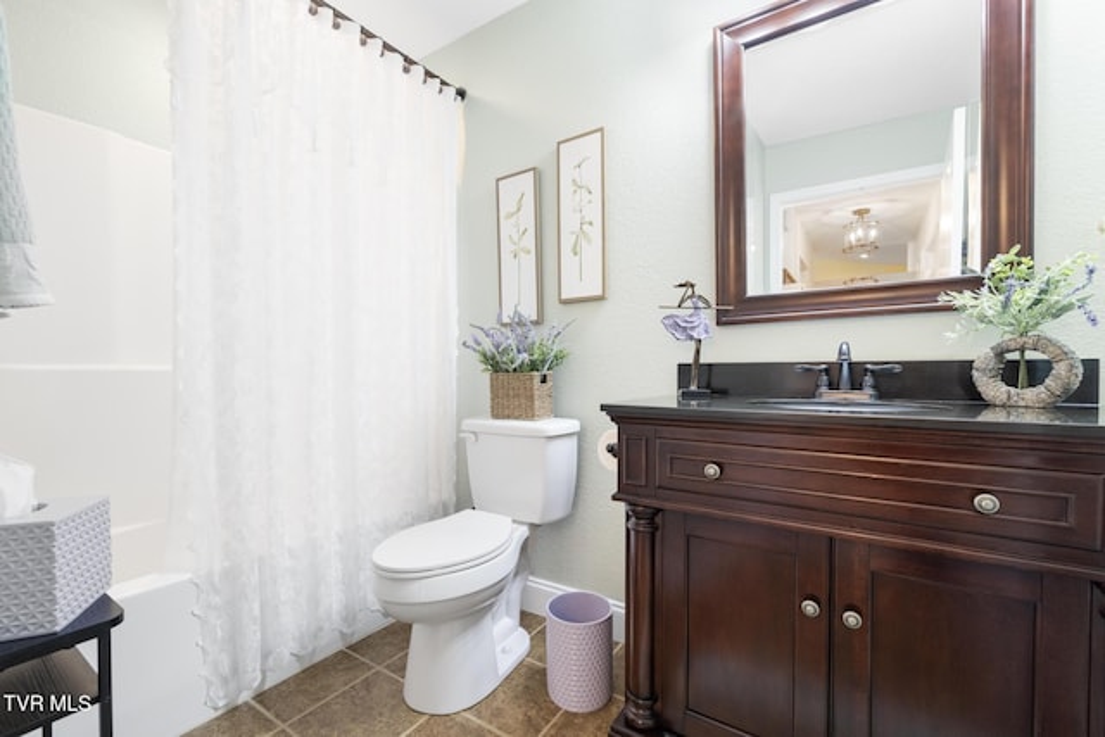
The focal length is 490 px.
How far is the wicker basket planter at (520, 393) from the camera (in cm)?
185.4
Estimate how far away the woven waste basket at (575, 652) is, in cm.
147.8
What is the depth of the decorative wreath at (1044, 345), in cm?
104.7
